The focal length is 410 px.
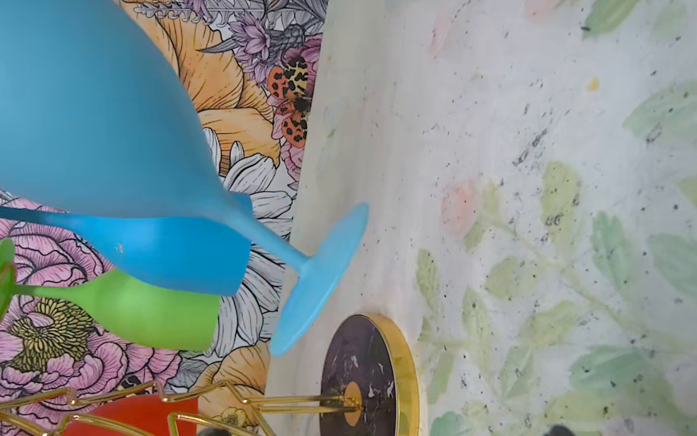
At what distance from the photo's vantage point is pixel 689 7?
196 mm

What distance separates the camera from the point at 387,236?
0.425 metres

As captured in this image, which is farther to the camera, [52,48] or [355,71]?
[355,71]

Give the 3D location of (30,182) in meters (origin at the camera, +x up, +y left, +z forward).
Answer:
(0.011, 0.106, 0.151)

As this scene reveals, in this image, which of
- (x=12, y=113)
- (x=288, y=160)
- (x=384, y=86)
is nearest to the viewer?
(x=12, y=113)

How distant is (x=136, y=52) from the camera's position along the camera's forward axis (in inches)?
6.17

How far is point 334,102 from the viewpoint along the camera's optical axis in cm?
63.3

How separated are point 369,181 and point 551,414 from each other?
306mm

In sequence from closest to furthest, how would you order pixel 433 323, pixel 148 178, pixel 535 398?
1. pixel 148 178
2. pixel 535 398
3. pixel 433 323

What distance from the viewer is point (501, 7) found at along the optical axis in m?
0.327

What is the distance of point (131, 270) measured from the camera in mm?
316

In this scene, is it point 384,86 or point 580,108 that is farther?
point 384,86

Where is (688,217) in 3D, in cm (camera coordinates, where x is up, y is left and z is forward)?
(0.1, -16.0, 18.2)

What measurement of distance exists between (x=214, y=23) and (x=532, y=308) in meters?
0.667

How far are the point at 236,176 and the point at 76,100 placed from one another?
586 millimetres

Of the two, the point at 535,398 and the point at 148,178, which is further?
the point at 535,398

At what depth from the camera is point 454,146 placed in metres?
0.351

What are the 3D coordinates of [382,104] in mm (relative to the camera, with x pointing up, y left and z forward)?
(125, -42, 487)

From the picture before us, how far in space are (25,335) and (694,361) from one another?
2.399 ft

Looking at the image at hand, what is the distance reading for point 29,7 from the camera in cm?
13.8

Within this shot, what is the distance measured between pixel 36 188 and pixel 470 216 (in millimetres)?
262

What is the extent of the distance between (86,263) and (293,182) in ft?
1.071

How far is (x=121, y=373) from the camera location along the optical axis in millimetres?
648
